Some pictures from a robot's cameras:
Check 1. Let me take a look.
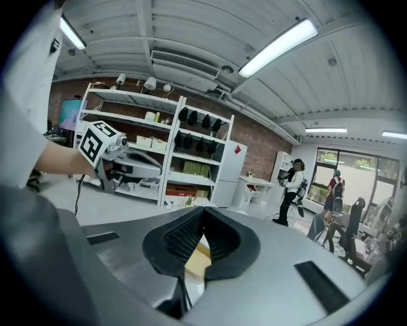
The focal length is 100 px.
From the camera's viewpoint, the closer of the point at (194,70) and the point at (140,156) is the point at (140,156).
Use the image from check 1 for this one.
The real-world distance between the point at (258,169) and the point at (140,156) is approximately 353 cm.
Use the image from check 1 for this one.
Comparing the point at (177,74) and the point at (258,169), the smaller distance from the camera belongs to the point at (177,74).
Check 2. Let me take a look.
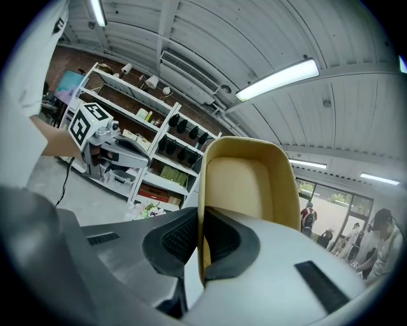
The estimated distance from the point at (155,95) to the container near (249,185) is 264 cm.
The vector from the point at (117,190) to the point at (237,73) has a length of 293 cm.
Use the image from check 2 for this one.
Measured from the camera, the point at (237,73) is 129 cm away.
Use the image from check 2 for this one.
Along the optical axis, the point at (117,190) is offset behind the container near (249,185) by 116 cm.
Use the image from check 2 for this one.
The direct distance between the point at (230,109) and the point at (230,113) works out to 54 cm.
